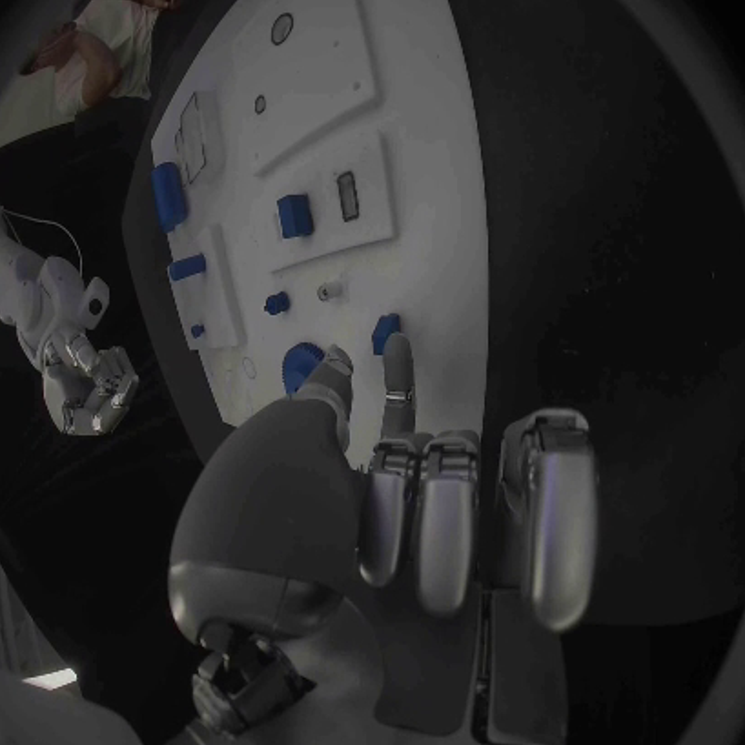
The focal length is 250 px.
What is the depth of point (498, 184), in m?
0.09
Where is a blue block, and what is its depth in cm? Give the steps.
Position in the image: (294, 212)
Endpoints: (292, 195), (298, 236)
Size in the image = sqrt((298 - 292)^2 + (236 - 195)^2) = 41 px
Real size ≈ 2.2 cm
Distance from the camera = focal length * real size / size in the image = 250 * 2.2 / 41 = 13.4 cm
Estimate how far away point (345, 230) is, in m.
0.14
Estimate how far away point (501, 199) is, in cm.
9.4
